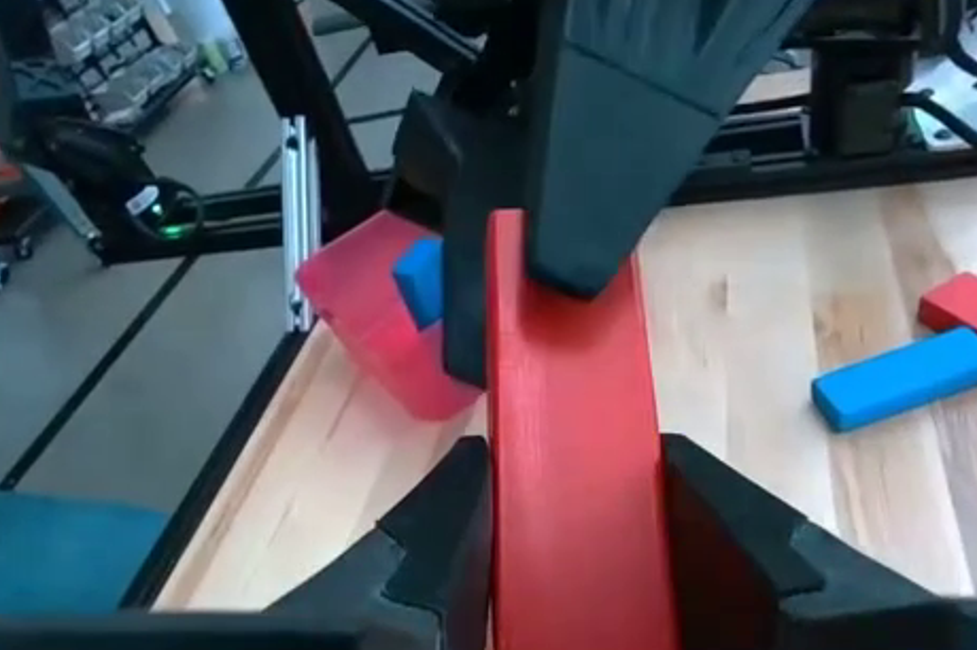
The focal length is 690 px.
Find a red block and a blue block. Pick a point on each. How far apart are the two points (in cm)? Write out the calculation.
Red block: pixel (583, 606), depth ≈ 8.8 cm
Blue block: pixel (941, 364), depth ≈ 30.6 cm
Offset across the image ≈ 19.1 cm
Depth offset = 30.6 - 8.8 = 21.8 cm
Distance = √(offset across the image² + depth offset²) = √(19.1² + 21.8²) = 29.0 cm
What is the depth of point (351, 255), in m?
0.433
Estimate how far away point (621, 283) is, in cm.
10.9
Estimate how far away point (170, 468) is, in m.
1.651
